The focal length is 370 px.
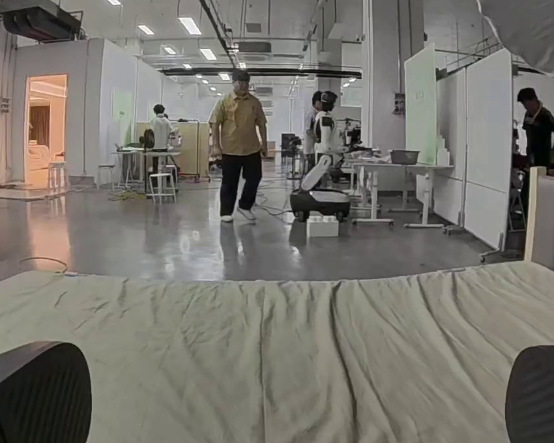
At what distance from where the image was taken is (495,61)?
2606 mm

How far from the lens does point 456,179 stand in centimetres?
370.3

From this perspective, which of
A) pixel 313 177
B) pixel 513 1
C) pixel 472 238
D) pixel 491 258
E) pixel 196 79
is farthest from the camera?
pixel 196 79

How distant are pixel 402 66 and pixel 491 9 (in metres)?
5.063

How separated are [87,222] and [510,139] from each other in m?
4.537

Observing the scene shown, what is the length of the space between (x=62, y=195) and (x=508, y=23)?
6529mm

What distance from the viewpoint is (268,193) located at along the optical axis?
19.621ft

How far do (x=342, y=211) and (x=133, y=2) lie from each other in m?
6.340

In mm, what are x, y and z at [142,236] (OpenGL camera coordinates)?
(-1400, -186, -3734)

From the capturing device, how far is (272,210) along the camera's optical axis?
16.511 ft

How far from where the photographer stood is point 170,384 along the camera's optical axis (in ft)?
2.198

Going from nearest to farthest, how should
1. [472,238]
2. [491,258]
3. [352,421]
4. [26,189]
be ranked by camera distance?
[352,421]
[491,258]
[472,238]
[26,189]

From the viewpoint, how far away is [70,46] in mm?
6091

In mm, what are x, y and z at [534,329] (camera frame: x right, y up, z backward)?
(648, -304, -783)

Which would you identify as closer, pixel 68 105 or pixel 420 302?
pixel 420 302

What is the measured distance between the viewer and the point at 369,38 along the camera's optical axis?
557.9 centimetres

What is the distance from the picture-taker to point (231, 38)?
7.417 metres

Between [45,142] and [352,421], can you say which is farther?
[45,142]

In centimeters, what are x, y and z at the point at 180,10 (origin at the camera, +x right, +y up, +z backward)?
(-204.2, 423.8, -657.7)

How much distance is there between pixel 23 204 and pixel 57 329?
17.094ft

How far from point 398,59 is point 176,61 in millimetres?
4567

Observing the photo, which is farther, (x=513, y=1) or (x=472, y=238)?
(x=472, y=238)

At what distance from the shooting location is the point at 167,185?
6.541 m
